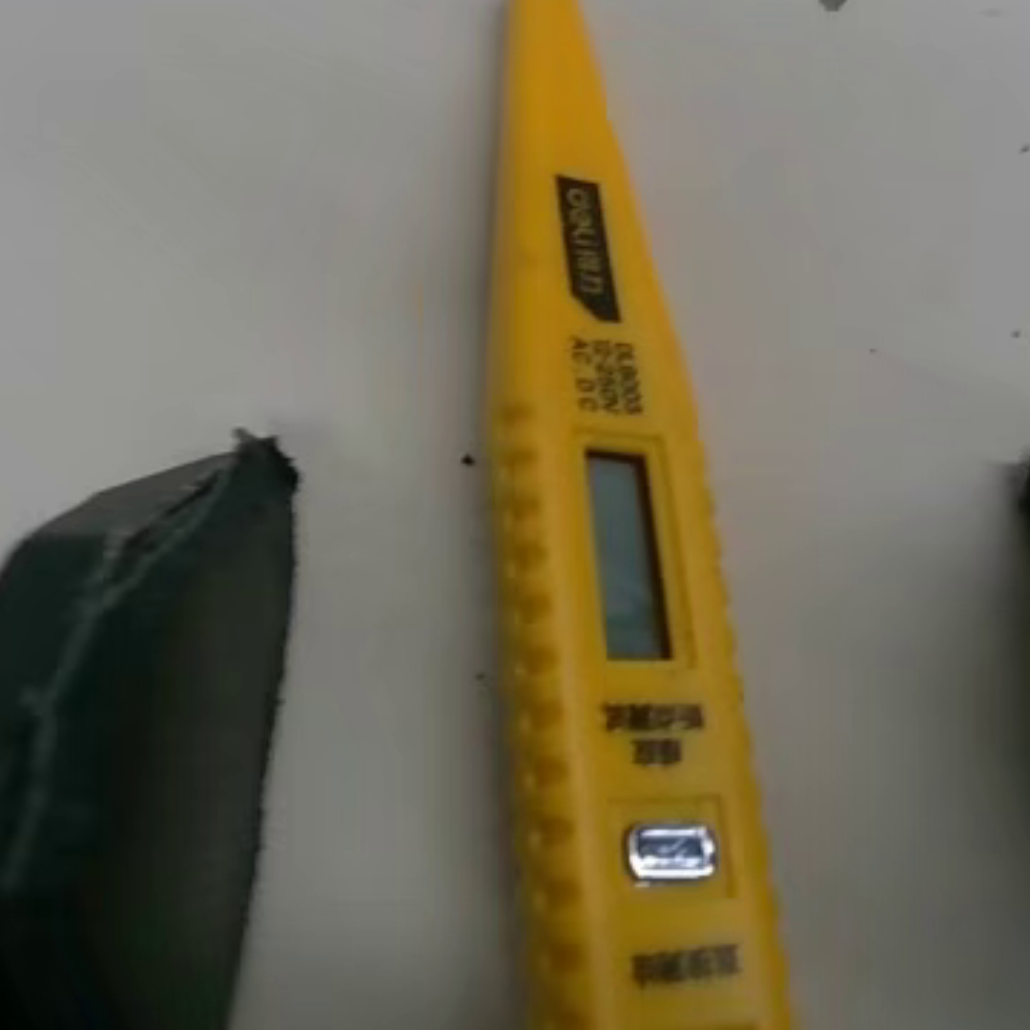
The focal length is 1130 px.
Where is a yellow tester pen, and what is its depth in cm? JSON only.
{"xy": [593, 613], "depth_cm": 8.7}
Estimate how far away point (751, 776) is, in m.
0.085
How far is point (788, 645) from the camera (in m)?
0.096
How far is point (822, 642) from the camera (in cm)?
9.7
